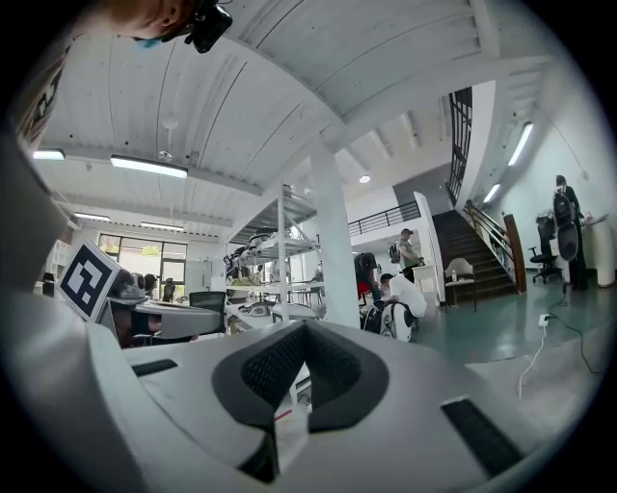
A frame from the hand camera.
Q: What depth would a depth sensor at the camera report for the point at [257, 244]? No need to be exact. Answer in a sentence.
A: It's about 1.4 meters away.
Q: Camera distance of the point at [352, 150]? No need to be exact. Tell me briefly.
A: Somewhere near 4.8 meters.
Q: Need depth of the point at [246, 314] from the camera. No need to be exact. Answer in a sentence.
A: The camera is 1.6 meters from the point at [246, 314].
Q: Depth to the point at [279, 196], please. No need to be exact. Tell me briefly.
A: About 1.2 meters.
Q: please estimate depth for the point at [394, 158]
No need to be exact. Tell me briefly.
A: Around 5.2 meters.
Q: What distance is the point at [188, 280] from the camera at? No need to be exact. Answer in a sentence.
A: It's 3.7 meters away.
Q: In this picture, how far from the camera is the point at [424, 282]? No need to be exact. Answer in a sentence.
A: I'd say 2.3 meters.
Q: How far is the point at [246, 314] to the point at [394, 158]? No need to be exact. Tell me briefly.
A: About 7.3 meters.
